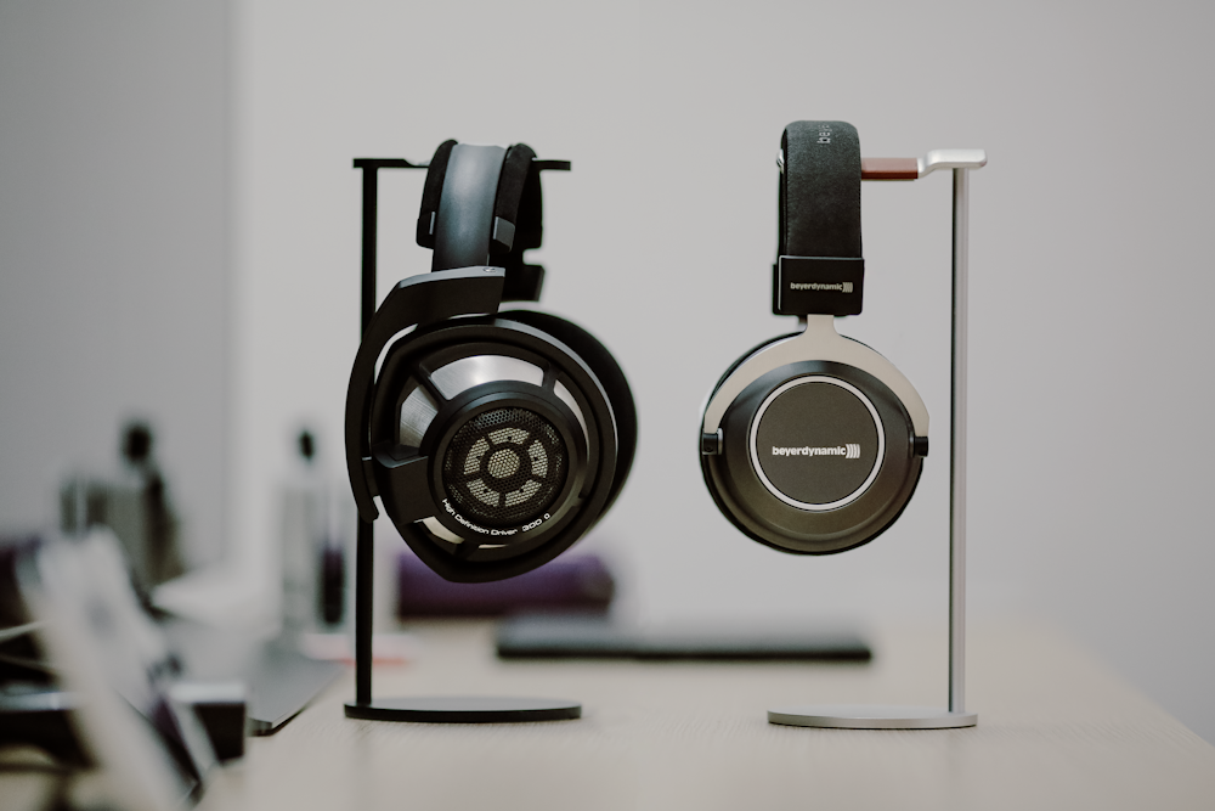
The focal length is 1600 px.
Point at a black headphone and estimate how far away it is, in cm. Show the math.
Pixel: (484, 386)
Endpoints: (469, 145), (495, 579)
Size in the image = √((495 - 469)² + (579 - 145)²) = 435 px
True size ≈ 21.9 cm
Distance from the camera = focal length · true size / size in the image = 1600 · 21.9 / 435 = 80.6 cm
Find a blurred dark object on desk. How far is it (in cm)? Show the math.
Pixel: (672, 641)
Endpoints: (497, 637), (869, 648)
Size in the image = √((869 - 497)² + (648 - 637)²) = 372 px
True size ≈ 24.5 cm
Distance from the camera = focal length · true size / size in the image = 1600 · 24.5 / 372 = 105.4 cm
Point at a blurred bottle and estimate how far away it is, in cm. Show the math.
Pixel: (310, 547)
Endpoints: (305, 431), (315, 630)
Size in the image = √((315 - 305)² + (630 - 431)²) = 199 px
True size ≈ 14.1 cm
Distance from the camera = focal length · true size / size in the image = 1600 · 14.1 / 199 = 113.4 cm
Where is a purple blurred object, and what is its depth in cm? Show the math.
Pixel: (506, 593)
Endpoints: (399, 593), (615, 586)
Size in the image = √((615 - 399)² + (593 - 586)²) = 216 px
True size ≈ 16.3 cm
Distance from the camera = focal length · true size / size in the image = 1600 · 16.3 / 216 = 120.7 cm
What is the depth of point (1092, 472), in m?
1.295
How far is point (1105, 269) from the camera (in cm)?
128.3
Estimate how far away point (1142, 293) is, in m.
1.283
